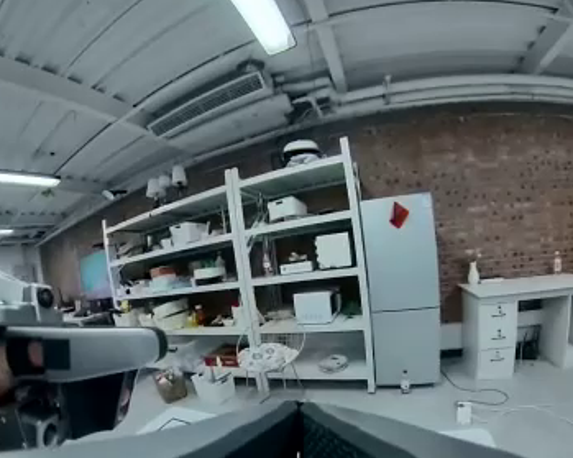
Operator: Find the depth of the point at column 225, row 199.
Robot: Approx. 2.52 metres
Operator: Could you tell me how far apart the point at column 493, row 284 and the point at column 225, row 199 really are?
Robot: Approx. 2.65 metres
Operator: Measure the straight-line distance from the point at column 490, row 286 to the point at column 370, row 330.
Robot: Approx. 1.16 metres
